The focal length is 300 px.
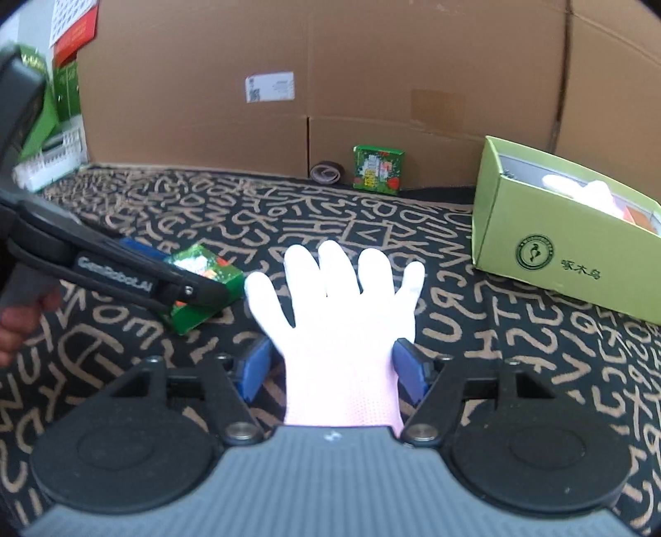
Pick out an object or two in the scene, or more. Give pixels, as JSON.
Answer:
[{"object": "white fabric glove", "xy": [334, 305]}]

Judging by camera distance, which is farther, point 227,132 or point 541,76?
point 227,132

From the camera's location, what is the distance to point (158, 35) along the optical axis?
359 millimetres

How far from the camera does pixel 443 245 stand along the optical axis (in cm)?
28.1

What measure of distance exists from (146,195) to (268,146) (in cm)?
19.5

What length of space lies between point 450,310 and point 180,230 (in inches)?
10.38

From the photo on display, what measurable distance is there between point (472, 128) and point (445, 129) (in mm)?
35

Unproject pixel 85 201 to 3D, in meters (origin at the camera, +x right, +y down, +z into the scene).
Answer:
(-0.392, -0.105, 0.364)

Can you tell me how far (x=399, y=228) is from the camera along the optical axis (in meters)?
0.306

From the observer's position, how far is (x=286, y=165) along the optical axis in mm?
439

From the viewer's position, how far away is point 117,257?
3.68 inches

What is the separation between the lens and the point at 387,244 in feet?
0.910

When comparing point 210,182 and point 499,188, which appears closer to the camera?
point 499,188

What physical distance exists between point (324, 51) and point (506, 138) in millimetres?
258

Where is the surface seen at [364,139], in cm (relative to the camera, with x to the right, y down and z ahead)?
(4.3, -17.0, 38.2)

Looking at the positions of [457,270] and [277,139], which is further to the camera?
[277,139]

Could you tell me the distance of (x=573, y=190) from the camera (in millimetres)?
219

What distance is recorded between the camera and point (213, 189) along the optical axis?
15.00 inches
